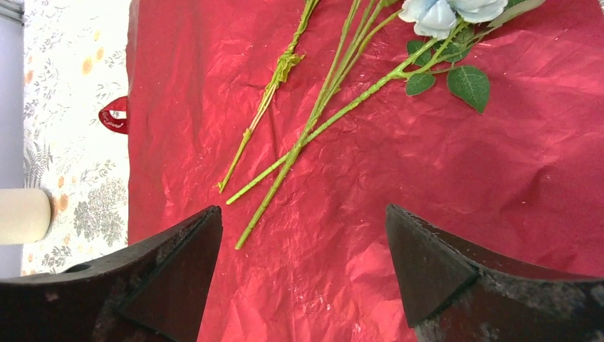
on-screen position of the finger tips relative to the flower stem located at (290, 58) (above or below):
Below
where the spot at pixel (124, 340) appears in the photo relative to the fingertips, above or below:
Below
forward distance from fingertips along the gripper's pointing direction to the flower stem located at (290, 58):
0.198 metres
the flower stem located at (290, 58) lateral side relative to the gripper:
Left
